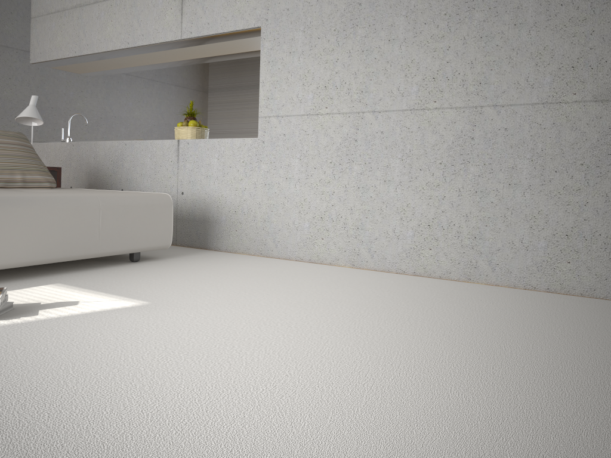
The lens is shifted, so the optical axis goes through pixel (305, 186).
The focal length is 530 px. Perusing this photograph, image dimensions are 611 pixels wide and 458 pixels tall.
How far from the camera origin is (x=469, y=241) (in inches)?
140

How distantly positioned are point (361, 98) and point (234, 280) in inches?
65.6

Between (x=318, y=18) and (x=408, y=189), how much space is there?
1560 millimetres

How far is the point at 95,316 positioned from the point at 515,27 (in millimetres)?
3011

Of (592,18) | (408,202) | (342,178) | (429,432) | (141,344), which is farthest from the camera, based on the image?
(342,178)

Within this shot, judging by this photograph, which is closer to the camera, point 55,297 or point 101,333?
point 101,333

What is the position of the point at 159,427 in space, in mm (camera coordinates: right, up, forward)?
(-380, -627, 1375)

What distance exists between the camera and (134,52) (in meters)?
5.59

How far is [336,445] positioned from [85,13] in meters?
5.72

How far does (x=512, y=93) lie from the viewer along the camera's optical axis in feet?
11.2

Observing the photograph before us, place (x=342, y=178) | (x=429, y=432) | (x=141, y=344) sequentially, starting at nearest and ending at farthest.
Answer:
(x=429, y=432)
(x=141, y=344)
(x=342, y=178)

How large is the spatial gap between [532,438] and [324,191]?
2892 millimetres

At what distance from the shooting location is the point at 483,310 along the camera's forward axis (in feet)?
9.09

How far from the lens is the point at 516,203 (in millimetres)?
3414

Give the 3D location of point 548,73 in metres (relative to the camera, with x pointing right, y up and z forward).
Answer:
(1.53, 0.71, 3.32)

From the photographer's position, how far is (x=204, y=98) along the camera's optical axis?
10193 millimetres

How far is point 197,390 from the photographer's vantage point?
162 cm

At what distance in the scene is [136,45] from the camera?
17.5ft

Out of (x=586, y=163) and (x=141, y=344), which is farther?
(x=586, y=163)

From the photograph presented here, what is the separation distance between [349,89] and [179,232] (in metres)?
2.16

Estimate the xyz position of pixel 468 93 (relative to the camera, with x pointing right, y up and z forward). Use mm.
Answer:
(1104, 631, 3580)

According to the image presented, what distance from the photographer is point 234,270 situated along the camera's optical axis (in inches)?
148
